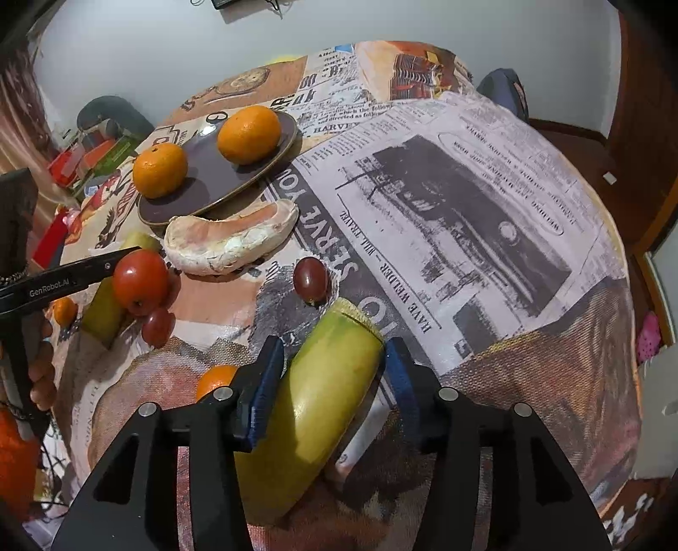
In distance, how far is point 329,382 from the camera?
0.322 ft

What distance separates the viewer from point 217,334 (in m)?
0.149

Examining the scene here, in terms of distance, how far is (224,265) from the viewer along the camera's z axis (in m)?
0.160

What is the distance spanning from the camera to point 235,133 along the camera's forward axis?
0.640ft

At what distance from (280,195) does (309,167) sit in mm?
34

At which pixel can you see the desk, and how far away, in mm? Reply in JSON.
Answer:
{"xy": [487, 237], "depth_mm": 139}

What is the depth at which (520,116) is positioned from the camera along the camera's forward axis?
79.0cm

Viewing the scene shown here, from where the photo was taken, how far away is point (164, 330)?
14.6 centimetres

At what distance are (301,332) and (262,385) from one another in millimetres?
60

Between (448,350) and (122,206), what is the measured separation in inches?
15.95

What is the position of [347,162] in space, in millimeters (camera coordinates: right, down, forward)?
(13, -95, 195)

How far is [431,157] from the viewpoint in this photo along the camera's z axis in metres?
0.181

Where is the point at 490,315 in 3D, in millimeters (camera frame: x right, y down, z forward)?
(82, 17, 116)

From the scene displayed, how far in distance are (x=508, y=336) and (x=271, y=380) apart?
11.4 cm

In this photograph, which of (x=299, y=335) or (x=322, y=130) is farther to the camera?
(x=322, y=130)

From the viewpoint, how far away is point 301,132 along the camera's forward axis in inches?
9.54

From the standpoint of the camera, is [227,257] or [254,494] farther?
[227,257]

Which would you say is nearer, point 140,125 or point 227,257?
point 227,257
